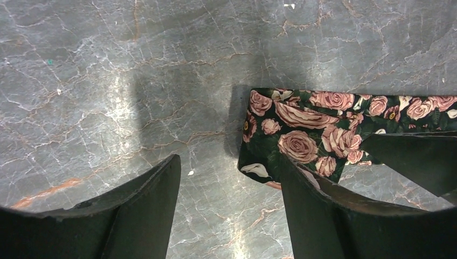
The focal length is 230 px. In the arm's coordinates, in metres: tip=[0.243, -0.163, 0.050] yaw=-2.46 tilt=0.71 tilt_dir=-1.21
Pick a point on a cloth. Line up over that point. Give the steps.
Cloth: pixel (306, 127)
Spot straight below the gripper: (216, 142)
Offset right in the picture ≈ 0.047 m
Offset up in the picture ≈ 0.020 m
Picture right, in the arm's axes = (cos(yaw), sin(yaw)) = (cos(-2.46), sin(-2.46)) = (-0.777, -0.630)
Picture up, in the arm's axes = (-sin(yaw), cos(yaw)) = (0.630, -0.777)
Move = offset right × picture right + offset up × picture up = 0.047 × (-0.777, -0.630) + 0.020 × (0.630, -0.777) = (-0.024, -0.045) m
Target = tip + move = (0.243, -0.163) + (-0.024, -0.045) = (0.219, -0.208) m
Distance to move = √((-0.024)² + (-0.045)²) = 0.051 m
Lined up before the move (within 0.02 m)? 0.051 ≥ 0.02, so no
